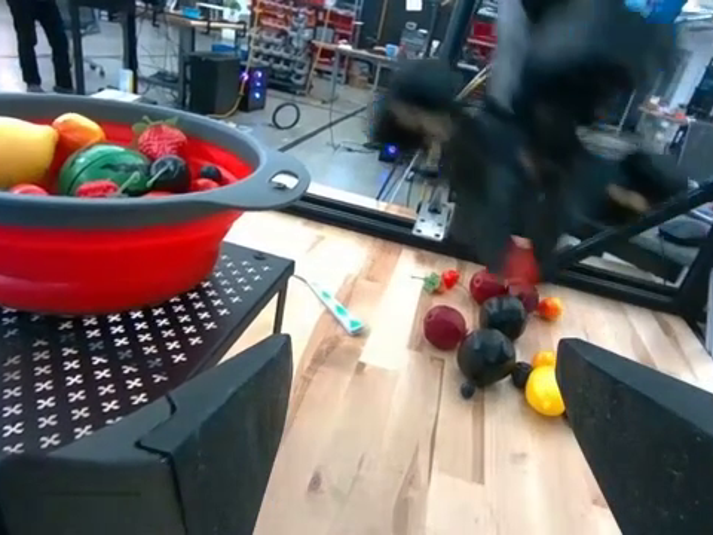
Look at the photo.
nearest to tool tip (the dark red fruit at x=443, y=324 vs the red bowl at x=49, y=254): the red bowl
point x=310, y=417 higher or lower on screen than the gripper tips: lower
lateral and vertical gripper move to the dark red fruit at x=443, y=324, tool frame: 5.5 centimetres to the right / 18.1 centimetres down
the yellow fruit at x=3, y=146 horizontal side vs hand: left
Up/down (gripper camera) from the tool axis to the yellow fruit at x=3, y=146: up
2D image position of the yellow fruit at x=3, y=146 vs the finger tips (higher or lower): higher
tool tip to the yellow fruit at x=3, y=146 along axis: 17.5 centimetres
